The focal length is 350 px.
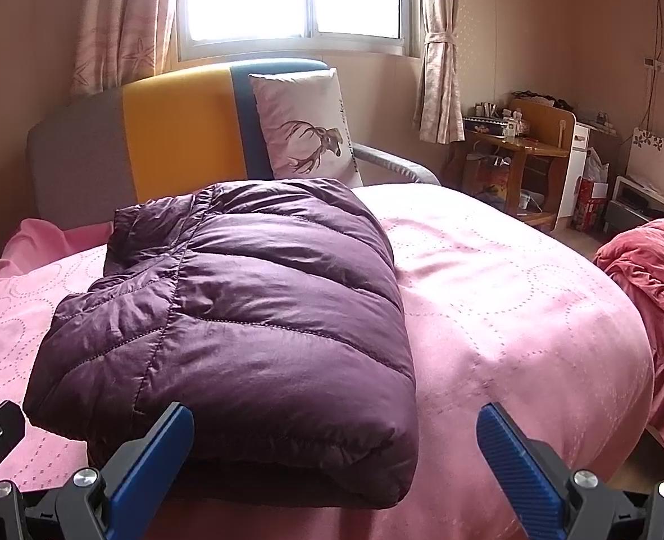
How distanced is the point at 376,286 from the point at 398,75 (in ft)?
5.413

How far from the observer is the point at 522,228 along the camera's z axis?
510mm

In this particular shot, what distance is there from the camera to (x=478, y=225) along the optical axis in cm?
51.5

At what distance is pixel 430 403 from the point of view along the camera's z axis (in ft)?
0.756

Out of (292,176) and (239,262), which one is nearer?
(239,262)

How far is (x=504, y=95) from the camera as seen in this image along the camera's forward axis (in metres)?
1.815

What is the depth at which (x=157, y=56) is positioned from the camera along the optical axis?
3.199ft

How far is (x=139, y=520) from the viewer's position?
6.1 centimetres

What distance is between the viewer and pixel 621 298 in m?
0.352

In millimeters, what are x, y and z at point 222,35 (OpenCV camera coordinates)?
(-463, -1033, 1197)

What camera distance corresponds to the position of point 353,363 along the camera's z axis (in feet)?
0.513

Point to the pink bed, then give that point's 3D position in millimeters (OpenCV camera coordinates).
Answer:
[517, 317], at (186, 43, 310)

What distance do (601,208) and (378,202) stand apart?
2.194m

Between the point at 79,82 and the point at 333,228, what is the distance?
1.276 meters

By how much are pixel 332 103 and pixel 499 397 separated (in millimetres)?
1100

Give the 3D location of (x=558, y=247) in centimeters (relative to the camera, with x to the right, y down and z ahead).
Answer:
(34.9, -4.5, 45.6)

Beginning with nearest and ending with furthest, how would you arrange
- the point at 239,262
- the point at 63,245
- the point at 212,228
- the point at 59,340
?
the point at 59,340 → the point at 239,262 → the point at 212,228 → the point at 63,245

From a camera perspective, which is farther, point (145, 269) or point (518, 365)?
point (518, 365)
